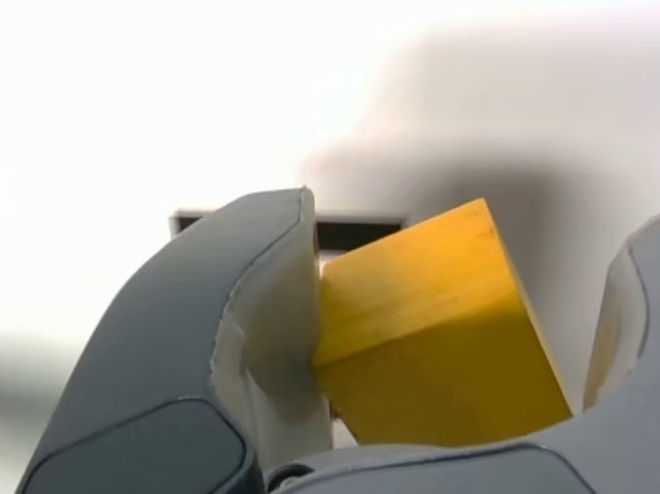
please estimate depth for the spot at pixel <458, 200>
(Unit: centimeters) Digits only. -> 25.1
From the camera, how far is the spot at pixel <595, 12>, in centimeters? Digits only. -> 21.7
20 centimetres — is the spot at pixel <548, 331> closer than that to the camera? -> no
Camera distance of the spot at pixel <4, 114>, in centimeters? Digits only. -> 25.4
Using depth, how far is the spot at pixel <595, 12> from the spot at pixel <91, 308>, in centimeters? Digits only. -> 24.1
